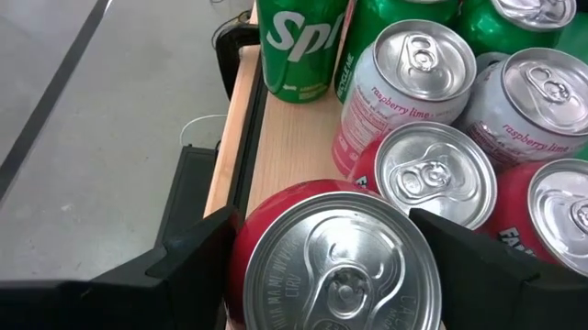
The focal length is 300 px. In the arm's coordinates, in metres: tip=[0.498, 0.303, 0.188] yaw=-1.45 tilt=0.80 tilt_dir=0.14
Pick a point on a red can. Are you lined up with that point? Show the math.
Red can: pixel (332, 266)
Where the gripper would land if lowered straight down: (324, 219)
Error right in the image ≈ 0.000 m
Error up in the image ≈ -0.020 m
Image right, in the arm's axes = (cos(yaw), sin(yaw)) = (cos(-1.45), sin(-1.45)) = (0.121, -0.993)
Image up, in the arm's axes = (-sin(yaw), cos(yaw)) = (0.993, 0.121)
Move = error right * image right + error up * image up = 0.000 * (0.121, -0.993) + (-0.020) * (0.993, 0.121) = (-0.020, -0.002) m
Goal = tip + move = (0.498, 0.303) + (-0.020, -0.002) = (0.478, 0.301) m
Distance to move = sqrt((-0.020)^2 + (-0.002)^2) = 0.02010 m
Lined up (within 0.02 m)? 0.02010 >= 0.02, so no
